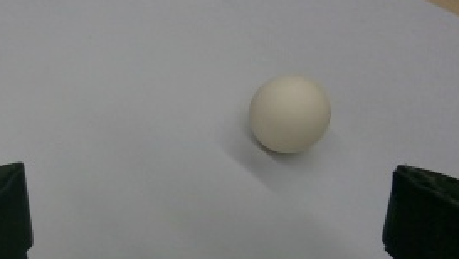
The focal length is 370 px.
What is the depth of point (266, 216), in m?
0.17
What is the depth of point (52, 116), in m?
0.20
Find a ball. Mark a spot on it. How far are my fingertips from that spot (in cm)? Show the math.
Where the fingertips would meet: pixel (204, 175), depth ≈ 11.2 cm
Ball: pixel (288, 113), depth ≈ 17.2 cm
Ahead = object depth − fingertip depth = 17.2 − 11.2 = 6.0 cm
Right of the fingertips ≈ 4.4 cm
Down from the fingertips ≈ -2.6 cm
Straight-line distance = √(ahead² + right² + down²) = √(6.0² + 4.4² + (-2.6)²) = 7.9 cm
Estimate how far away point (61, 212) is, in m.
0.17
